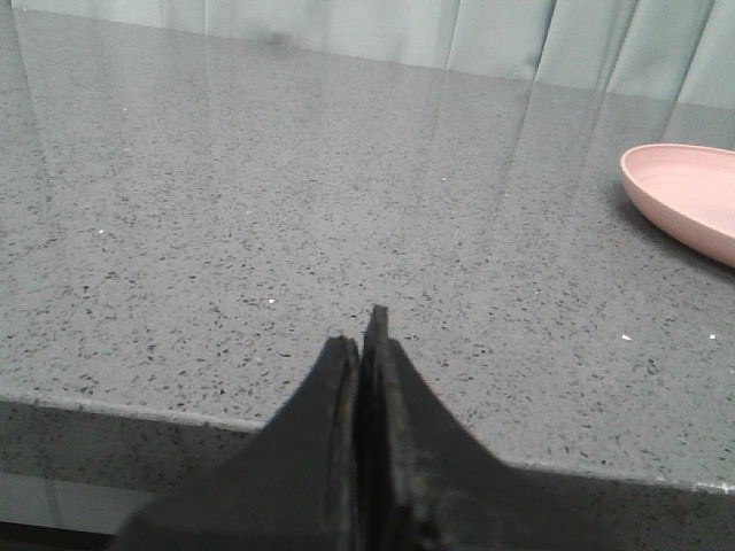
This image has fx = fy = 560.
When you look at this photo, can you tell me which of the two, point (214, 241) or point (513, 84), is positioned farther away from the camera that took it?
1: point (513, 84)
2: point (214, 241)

1

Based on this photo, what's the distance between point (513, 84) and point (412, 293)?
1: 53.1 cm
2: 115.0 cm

1

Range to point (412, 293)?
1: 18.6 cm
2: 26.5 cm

2

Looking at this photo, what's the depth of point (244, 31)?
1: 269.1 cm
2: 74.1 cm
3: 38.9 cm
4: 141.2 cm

2

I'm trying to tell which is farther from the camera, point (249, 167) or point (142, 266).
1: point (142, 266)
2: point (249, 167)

2

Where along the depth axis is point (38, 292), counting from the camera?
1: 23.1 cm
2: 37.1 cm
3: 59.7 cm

1

